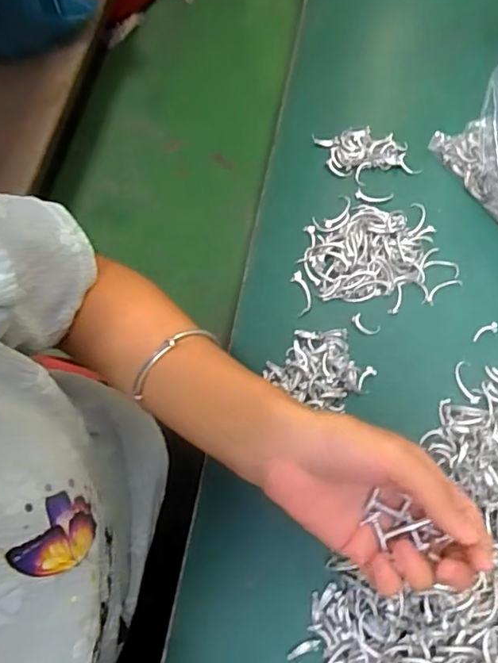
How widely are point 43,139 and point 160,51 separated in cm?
36.8

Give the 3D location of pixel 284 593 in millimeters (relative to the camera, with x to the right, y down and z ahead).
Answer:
(25, 171, 373)

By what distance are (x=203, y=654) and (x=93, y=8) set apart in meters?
1.113

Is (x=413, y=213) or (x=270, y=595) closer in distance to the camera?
(x=270, y=595)

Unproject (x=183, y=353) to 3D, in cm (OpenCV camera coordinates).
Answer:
(-4.0, 1.2, 34.1)

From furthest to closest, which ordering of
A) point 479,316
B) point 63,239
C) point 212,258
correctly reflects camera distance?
point 212,258, point 479,316, point 63,239

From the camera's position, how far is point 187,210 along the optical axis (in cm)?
127.8

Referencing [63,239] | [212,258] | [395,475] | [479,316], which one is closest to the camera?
[395,475]

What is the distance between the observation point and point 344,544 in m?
0.300

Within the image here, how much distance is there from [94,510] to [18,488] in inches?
2.36

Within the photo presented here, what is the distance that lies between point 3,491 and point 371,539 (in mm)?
183

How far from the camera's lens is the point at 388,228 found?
413 mm

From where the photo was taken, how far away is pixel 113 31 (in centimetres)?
126.1

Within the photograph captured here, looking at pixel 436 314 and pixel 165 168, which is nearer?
pixel 436 314

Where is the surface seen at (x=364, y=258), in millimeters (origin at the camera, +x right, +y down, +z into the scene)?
(91, -58, 408)

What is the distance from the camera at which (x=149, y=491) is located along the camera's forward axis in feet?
1.537

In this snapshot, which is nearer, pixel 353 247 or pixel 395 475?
pixel 395 475

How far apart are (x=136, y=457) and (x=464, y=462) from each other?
0.854ft

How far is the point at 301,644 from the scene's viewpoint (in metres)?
0.363

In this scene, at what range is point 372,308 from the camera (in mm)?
409

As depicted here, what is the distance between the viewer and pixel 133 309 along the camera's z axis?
1.217 ft

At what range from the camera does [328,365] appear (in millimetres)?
395

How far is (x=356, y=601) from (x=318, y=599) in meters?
0.025
